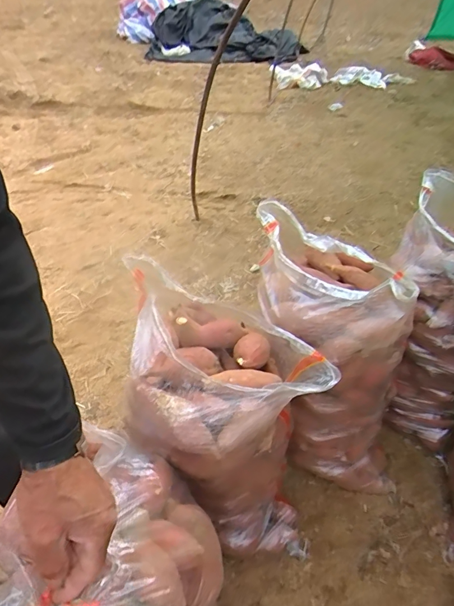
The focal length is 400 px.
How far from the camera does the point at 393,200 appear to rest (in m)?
1.877

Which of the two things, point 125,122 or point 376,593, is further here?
point 125,122

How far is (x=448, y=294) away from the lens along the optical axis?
766mm

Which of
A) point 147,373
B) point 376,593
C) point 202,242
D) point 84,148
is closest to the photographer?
point 147,373

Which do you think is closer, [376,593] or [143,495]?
[143,495]

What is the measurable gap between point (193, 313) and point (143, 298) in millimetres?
108

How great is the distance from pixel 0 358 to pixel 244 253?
1.333 meters

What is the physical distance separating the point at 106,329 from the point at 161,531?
970mm

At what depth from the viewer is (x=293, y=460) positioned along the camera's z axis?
945 millimetres

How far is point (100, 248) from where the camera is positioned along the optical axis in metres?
1.733

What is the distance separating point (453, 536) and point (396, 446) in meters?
0.230

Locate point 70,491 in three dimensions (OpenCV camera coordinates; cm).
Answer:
(-14.5, 17.4, 36.7)

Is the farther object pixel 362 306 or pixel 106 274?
pixel 106 274

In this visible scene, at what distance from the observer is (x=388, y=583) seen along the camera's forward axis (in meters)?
0.837

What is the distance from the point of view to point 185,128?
2.509 metres

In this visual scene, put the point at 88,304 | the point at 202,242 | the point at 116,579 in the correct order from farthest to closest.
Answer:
1. the point at 202,242
2. the point at 88,304
3. the point at 116,579

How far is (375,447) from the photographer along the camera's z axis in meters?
1.013

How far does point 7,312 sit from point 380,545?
3.088ft

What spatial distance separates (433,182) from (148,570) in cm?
90.5

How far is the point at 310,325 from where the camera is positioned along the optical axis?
65.8cm

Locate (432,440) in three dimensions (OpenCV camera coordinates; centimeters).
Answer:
(53.9, 36.1, 104.1)

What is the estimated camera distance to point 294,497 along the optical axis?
95.9 centimetres

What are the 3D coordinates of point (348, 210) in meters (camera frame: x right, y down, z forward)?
(0.554, -0.423, 1.810)
